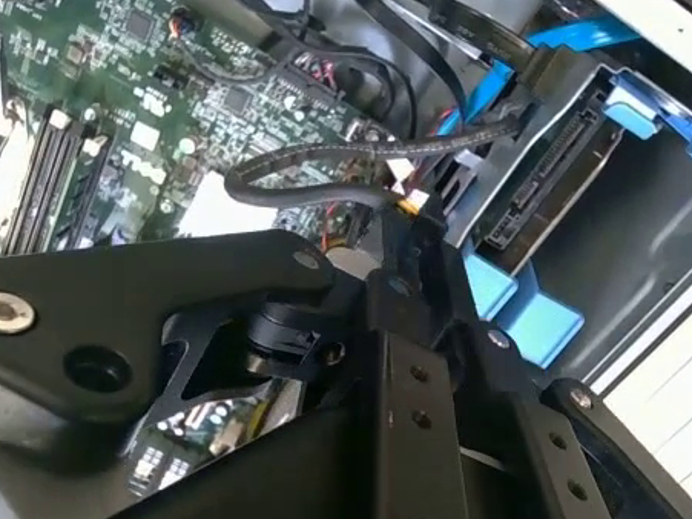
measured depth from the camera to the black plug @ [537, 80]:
14.9 cm
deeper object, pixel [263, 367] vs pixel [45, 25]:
Pixel [45, 25]
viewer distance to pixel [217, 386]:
10.4 cm
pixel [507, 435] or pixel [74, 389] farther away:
Pixel [507, 435]
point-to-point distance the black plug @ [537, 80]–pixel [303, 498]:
11.8 cm
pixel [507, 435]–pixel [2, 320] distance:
7.2 cm
